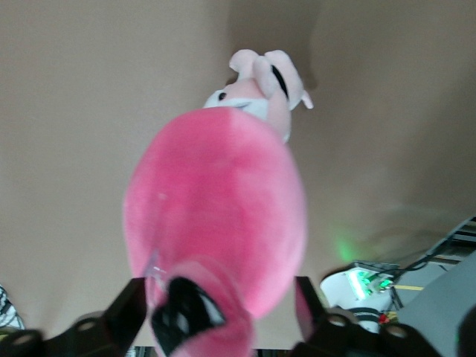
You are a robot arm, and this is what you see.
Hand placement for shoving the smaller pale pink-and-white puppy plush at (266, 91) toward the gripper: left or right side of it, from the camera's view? right
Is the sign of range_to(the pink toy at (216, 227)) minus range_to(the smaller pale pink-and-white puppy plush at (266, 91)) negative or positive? negative
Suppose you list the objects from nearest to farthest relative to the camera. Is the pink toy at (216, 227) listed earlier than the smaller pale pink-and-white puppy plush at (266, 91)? yes
